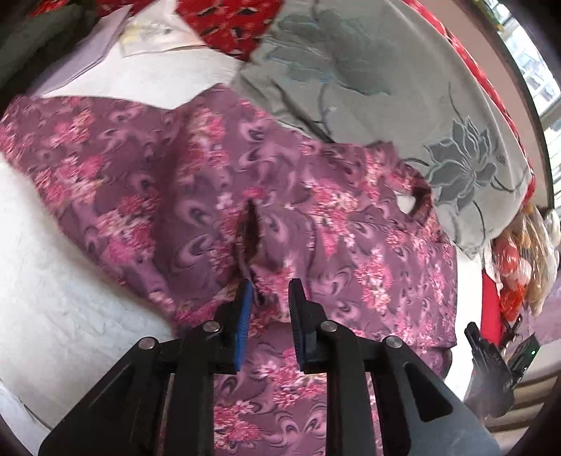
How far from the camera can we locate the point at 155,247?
0.14 m

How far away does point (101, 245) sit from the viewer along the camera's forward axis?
12.4 cm

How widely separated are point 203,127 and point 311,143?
119 mm

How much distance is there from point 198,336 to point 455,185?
1.495 ft

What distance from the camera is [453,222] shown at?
34.4 cm

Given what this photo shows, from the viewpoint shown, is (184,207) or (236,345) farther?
(184,207)

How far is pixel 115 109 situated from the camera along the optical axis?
173 millimetres

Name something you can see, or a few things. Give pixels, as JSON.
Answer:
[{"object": "white bedcover", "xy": [63, 302]}]

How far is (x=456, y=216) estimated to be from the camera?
13.13 inches

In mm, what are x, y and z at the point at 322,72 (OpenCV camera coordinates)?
(69, -218, 235)

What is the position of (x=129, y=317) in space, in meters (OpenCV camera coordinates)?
(-0.106, 0.064, 0.126)

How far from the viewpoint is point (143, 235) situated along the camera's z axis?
5.61 inches

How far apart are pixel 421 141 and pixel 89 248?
0.43 metres

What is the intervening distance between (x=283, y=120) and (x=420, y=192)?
0.25m

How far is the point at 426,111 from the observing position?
236 millimetres

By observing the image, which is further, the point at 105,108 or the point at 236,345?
the point at 105,108

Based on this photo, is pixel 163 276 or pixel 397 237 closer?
pixel 163 276

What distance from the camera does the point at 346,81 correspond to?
237mm
